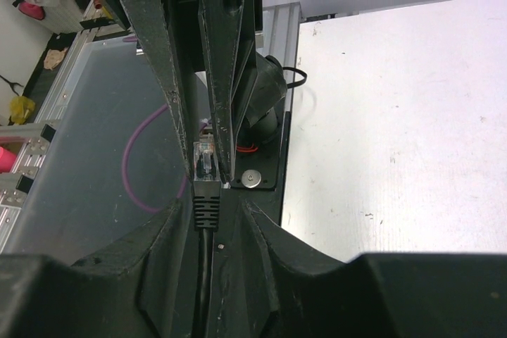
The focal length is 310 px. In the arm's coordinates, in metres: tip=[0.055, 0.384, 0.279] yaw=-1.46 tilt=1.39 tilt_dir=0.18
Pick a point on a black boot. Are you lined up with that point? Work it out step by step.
Black boot: at (206, 204)
Spot straight below the gripper: (210, 206)
Offset right in the picture ≈ 0.003 m
Offset up in the picture ≈ -0.004 m
Picture right, in the arm's axes = (cos(yaw), sin(yaw)) = (cos(-1.46), sin(-1.46)) = (0.111, -0.994)
Picture up, in the arm's axes = (-sin(yaw), cos(yaw)) = (0.994, 0.111)
Move = offset right × picture right + offset up × picture up = 0.003 × (0.111, -0.994) + (-0.004) × (0.994, 0.111) = (-0.004, -0.003) m
Goal = tip + move = (0.055, 0.384) + (-0.004, -0.003) = (0.051, 0.381) m
Distance to move = √((-0.004)² + (-0.003)²) = 0.005 m
Lined up (within 0.02 m)? 0.005 < 0.02, so yes
